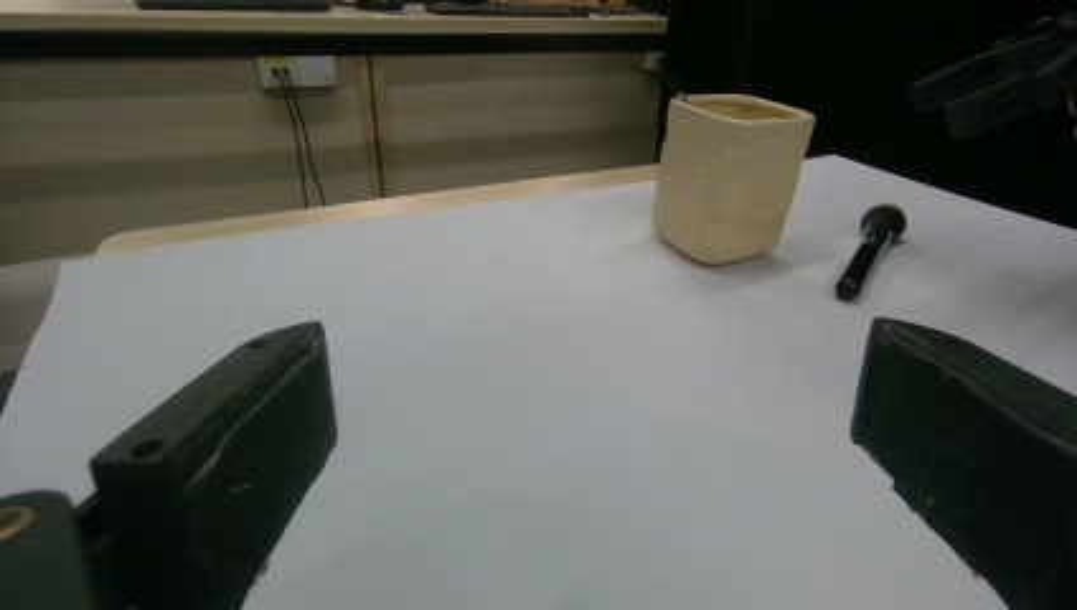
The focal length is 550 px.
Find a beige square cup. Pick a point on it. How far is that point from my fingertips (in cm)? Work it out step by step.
Where the fingertips would meet: at (589, 337), depth ≈ 11.2 cm
Beige square cup: at (737, 135), depth ≈ 35.6 cm
Forward = object depth − fingertip depth = 35.6 − 11.2 = 24.4 cm
Right of the fingertips ≈ 12.0 cm
Down from the fingertips ≈ -11.6 cm
Straight-line distance = √(forward² + right² + down²) = √(24.4² + 12.0² + (-11.6)²) = 29.6 cm
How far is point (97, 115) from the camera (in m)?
1.18
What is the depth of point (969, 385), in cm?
6.8
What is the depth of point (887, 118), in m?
1.03
